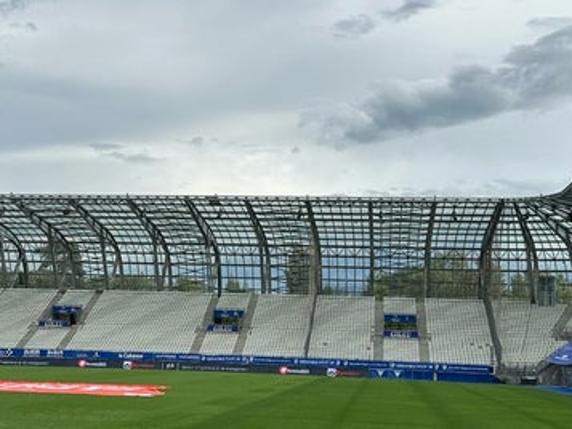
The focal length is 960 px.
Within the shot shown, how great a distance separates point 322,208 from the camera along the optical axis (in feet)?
249

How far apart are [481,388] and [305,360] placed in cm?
2032

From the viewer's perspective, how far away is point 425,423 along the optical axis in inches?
1101

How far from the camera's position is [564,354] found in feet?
257

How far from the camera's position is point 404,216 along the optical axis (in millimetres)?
76411

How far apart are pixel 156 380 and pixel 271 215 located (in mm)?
27091

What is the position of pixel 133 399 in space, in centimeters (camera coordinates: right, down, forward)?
(-519, 631, 3248)

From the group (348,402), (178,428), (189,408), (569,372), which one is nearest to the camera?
(178,428)

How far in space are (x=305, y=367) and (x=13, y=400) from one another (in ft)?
168

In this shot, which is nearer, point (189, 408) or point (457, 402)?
point (189, 408)

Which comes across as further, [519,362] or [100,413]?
[519,362]

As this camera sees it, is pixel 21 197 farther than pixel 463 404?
Yes

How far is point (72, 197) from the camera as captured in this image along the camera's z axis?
7421 cm

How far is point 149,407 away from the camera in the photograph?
2894 centimetres

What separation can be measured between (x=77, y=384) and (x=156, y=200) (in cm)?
3202

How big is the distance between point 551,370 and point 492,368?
452cm

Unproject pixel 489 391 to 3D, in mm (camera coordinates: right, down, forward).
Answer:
(11855, 10361, 57334)

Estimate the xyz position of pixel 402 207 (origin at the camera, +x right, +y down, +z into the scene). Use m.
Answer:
(8.81, -0.55, 73.75)

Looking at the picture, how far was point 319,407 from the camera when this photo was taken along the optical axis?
33274mm

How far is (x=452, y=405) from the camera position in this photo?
38316mm

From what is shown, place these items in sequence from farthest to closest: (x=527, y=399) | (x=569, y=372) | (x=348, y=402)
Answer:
(x=569, y=372) > (x=527, y=399) > (x=348, y=402)

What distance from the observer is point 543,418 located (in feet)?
107

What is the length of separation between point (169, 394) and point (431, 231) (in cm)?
4711
